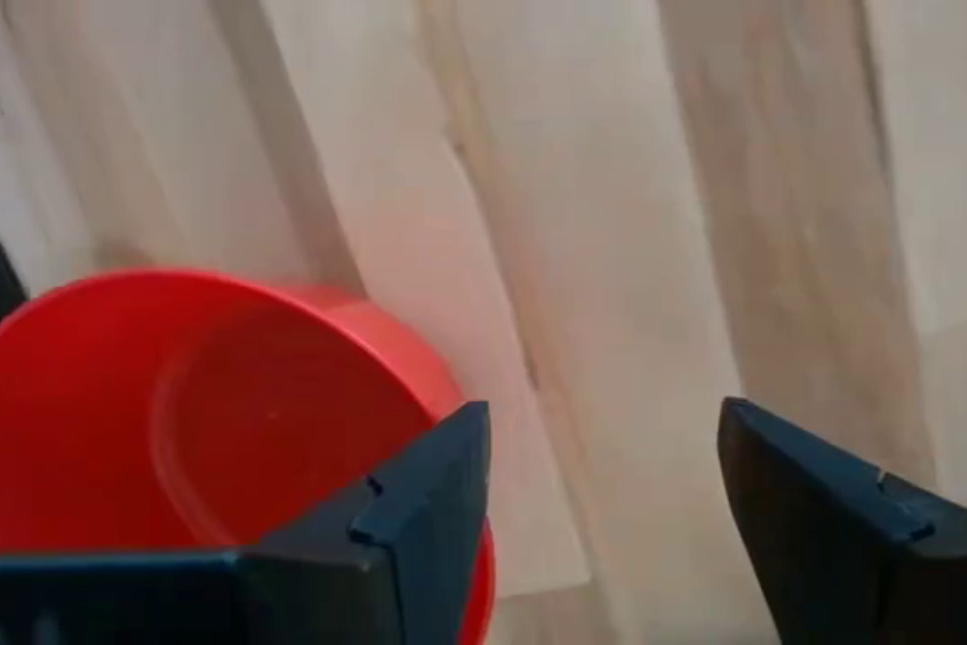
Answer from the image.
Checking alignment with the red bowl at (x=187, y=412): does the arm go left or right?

left

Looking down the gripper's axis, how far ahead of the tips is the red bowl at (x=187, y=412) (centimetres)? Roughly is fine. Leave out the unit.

5

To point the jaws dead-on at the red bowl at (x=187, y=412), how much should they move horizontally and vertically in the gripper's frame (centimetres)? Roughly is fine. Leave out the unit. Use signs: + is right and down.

-12, 3

